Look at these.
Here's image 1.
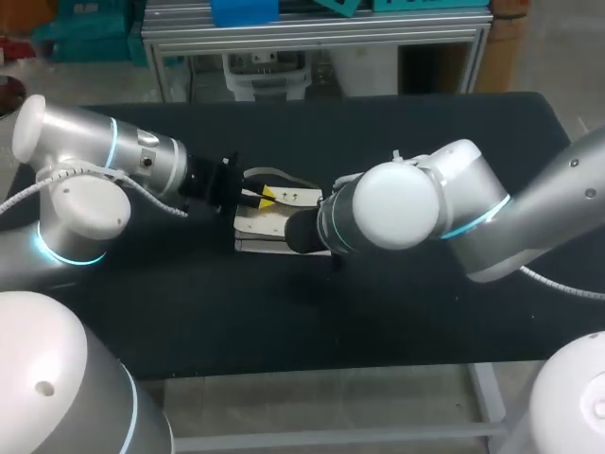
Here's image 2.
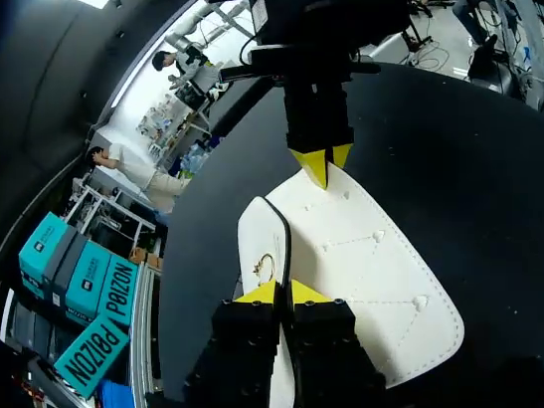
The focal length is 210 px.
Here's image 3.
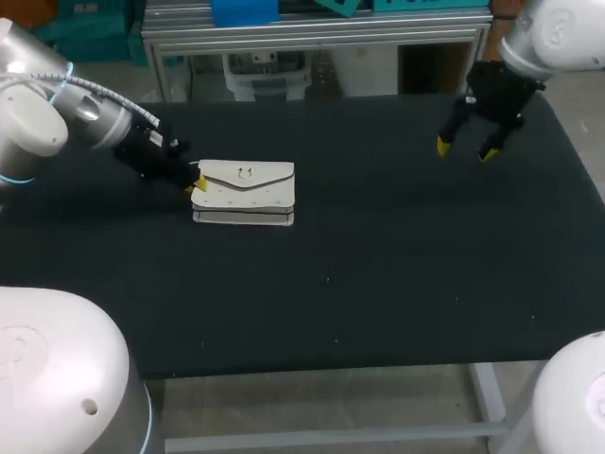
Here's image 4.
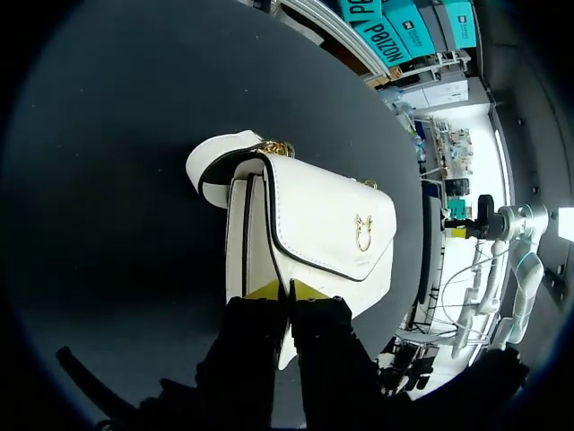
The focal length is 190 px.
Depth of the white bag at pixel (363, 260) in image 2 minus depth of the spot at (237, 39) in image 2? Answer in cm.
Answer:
That's about -320.0 cm.
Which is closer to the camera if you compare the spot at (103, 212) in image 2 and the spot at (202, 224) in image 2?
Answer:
I'd say the spot at (202, 224) in image 2.
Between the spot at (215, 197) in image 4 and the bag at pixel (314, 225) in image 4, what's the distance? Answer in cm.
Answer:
approx 7.4 cm
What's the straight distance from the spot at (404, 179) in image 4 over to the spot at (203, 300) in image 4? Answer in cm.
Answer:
Around 56.4 cm.
